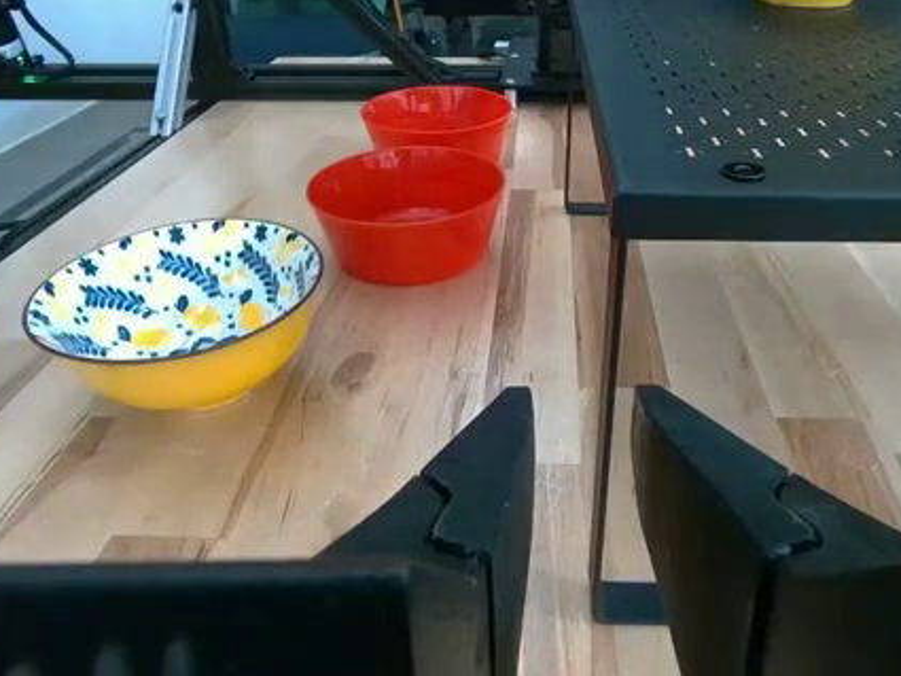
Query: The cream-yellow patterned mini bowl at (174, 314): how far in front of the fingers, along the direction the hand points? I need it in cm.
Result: 22
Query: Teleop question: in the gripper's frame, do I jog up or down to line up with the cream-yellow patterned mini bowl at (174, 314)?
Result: down
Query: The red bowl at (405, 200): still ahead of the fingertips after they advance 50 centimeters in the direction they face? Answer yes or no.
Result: No
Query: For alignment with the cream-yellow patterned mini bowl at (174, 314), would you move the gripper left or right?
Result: left
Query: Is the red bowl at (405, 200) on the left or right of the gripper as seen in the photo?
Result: left
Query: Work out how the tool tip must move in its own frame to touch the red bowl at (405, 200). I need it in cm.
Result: left: 9, down: 5, forward: 36
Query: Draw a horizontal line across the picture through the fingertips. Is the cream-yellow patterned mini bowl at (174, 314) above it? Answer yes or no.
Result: Yes
